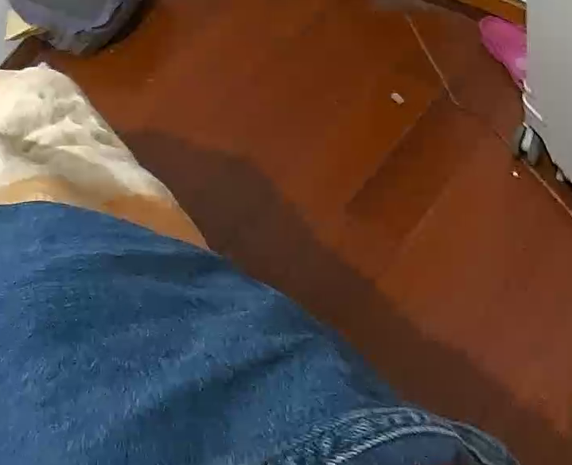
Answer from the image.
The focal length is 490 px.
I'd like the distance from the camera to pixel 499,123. 78.7 centimeters
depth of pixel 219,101 101.3 centimeters
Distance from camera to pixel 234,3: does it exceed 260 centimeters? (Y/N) N
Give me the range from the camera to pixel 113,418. 10.7 centimeters
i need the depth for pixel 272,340 13.8 centimeters
